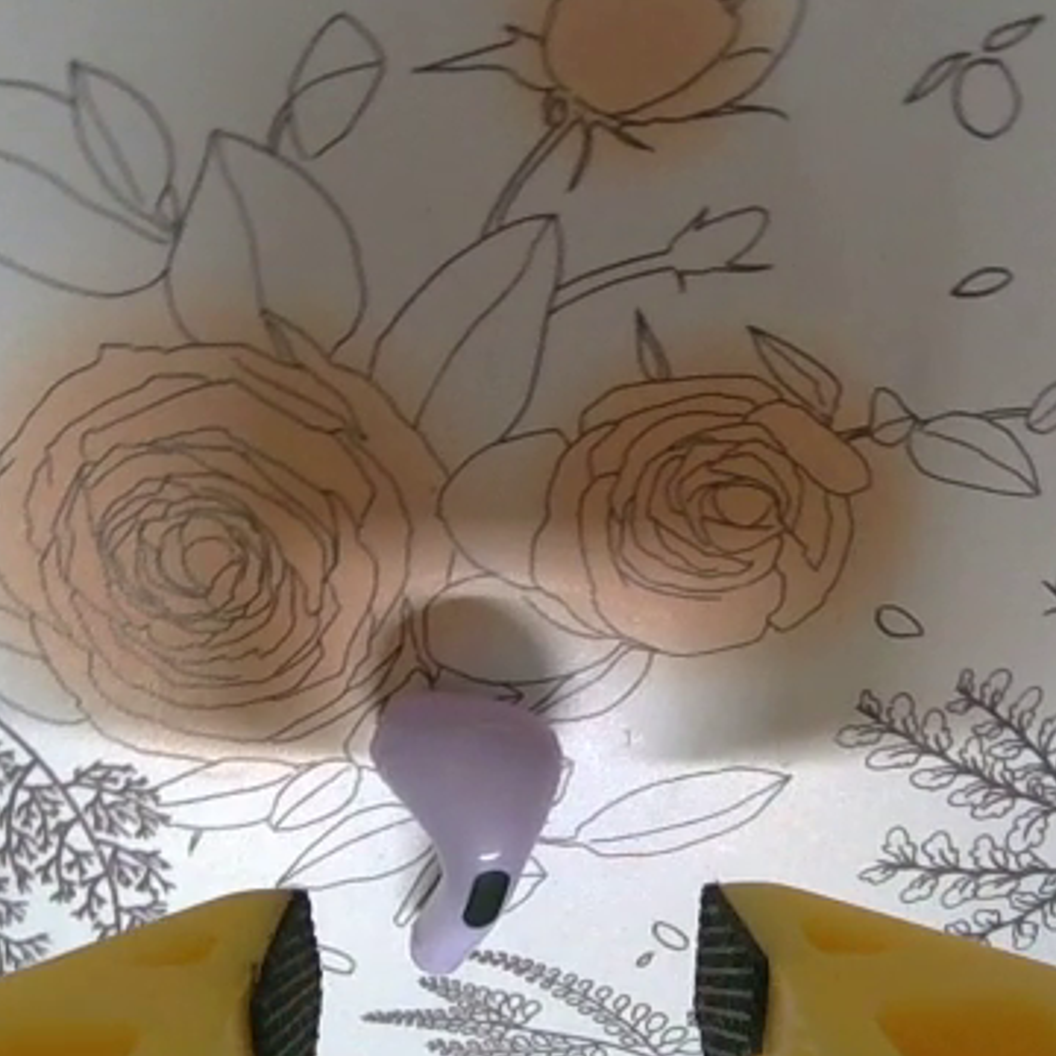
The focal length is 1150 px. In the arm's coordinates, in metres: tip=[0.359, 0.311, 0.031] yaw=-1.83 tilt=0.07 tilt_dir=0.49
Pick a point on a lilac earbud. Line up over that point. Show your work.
Lilac earbud: at (470, 764)
Spot straight below the gripper: (513, 860)
Offset right in the image: about -0.003 m
Offset up in the image: about 0.008 m
Image right, in the arm's axes = (cos(yaw), sin(yaw)) = (cos(-1.83), sin(-1.83)) = (-0.256, -0.967)
Image up, in the arm's axes = (-sin(yaw), cos(yaw)) = (0.967, -0.256)
Move = offset right * image right + offset up * image up = -0.003 * (-0.256, -0.967) + 0.008 * (0.967, -0.256) = (0.009, 0.001) m
Target = tip + move = (0.359, 0.311) + (0.009, 0.001) = (0.368, 0.312) m
Length of the move = sqrt(0.009^2 + 0.001^2) = 0.009 m
Already lined up (within 0.02 m)? 0.009 < 0.02, so yes
